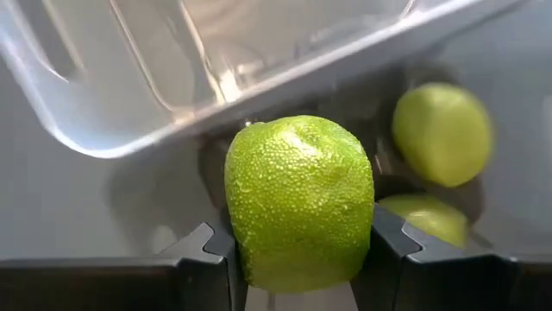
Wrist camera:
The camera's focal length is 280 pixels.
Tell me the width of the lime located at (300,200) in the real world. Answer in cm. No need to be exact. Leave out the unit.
4
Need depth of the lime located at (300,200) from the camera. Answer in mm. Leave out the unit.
69
